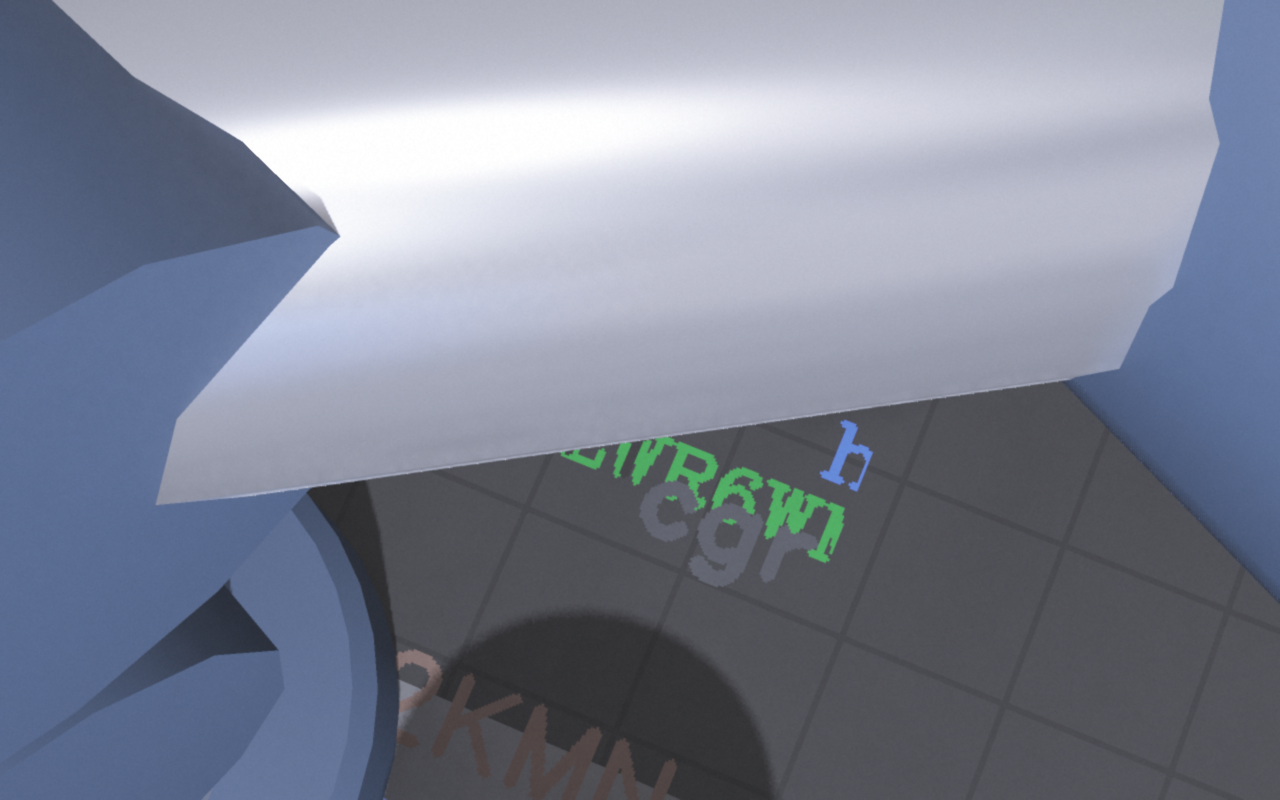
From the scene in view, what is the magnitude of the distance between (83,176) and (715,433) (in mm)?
273

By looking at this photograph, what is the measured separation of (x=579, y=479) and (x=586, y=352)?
23.5 centimetres

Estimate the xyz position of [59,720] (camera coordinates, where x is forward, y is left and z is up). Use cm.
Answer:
(21.2, 6.1, -3.4)

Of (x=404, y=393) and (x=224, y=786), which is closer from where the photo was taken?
(x=404, y=393)

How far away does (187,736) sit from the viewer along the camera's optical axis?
10.03 inches

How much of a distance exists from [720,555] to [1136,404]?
8.11 inches

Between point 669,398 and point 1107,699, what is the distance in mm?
235

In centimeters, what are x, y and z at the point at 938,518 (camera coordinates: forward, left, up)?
(40.7, -6.1, -2.4)

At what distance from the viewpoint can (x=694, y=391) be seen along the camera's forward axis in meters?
0.187

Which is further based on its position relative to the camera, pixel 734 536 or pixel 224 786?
pixel 734 536

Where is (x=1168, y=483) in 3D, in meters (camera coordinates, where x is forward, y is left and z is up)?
(0.220, -0.058, -0.009)

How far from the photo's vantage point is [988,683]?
1.306ft

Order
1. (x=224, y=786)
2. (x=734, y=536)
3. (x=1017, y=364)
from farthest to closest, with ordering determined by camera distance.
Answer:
(x=734, y=536) → (x=224, y=786) → (x=1017, y=364)

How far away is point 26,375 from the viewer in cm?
14.4

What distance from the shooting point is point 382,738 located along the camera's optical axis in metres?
0.379

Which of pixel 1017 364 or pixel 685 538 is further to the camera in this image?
pixel 685 538

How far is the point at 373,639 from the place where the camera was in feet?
1.224

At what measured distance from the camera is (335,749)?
36.4 cm

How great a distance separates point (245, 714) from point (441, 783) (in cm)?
13.5

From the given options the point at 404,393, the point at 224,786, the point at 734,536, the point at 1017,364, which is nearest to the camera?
the point at 404,393

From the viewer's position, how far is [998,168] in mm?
178

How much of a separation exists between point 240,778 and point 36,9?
0.756ft

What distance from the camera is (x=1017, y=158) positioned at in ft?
0.585
